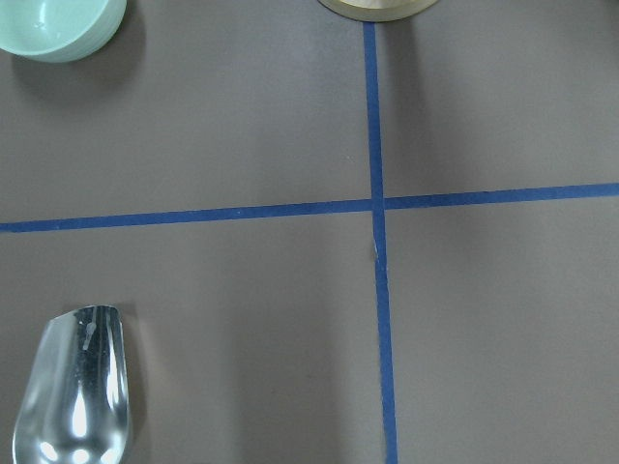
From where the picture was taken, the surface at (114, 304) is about 395mm away.
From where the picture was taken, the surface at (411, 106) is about 373mm away.
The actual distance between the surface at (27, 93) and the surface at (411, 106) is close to 356mm.
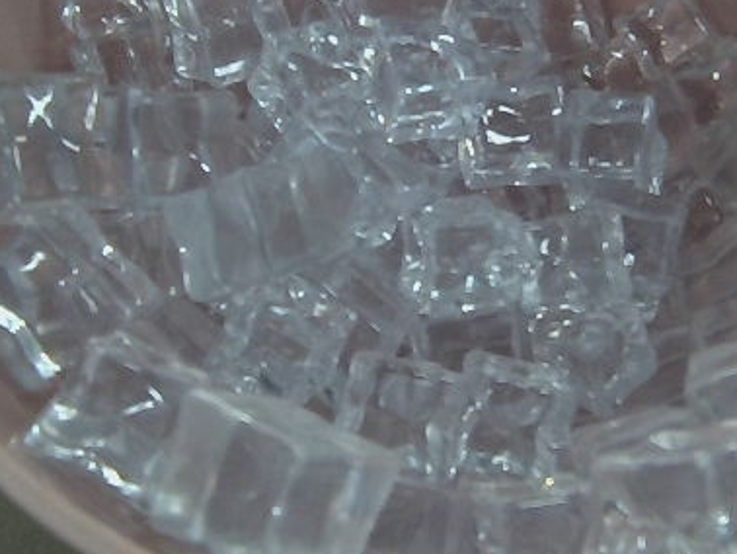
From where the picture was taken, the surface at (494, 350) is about 173mm away.
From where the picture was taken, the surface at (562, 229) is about 180mm away.
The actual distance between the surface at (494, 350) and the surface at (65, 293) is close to 77mm.
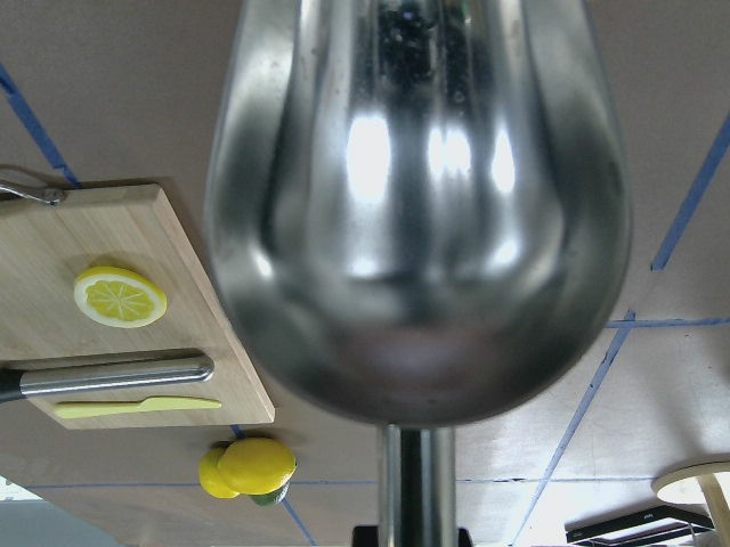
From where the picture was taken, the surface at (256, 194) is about 98mm away.
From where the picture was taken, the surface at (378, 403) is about 95mm away.
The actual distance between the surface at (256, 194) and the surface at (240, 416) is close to 505mm.
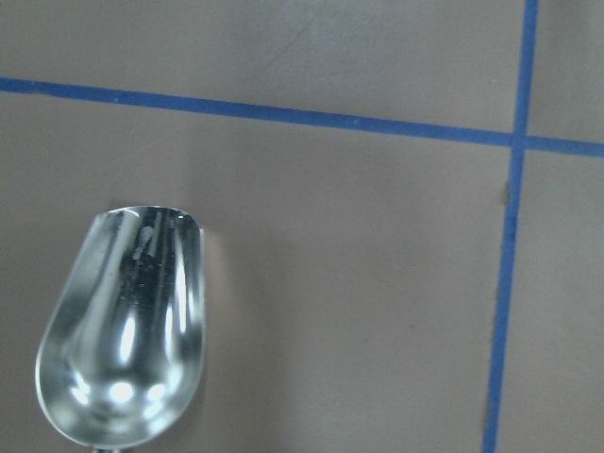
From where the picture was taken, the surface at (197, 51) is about 312mm away.
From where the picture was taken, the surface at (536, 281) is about 311mm away.
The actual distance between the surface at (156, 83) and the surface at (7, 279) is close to 172mm.
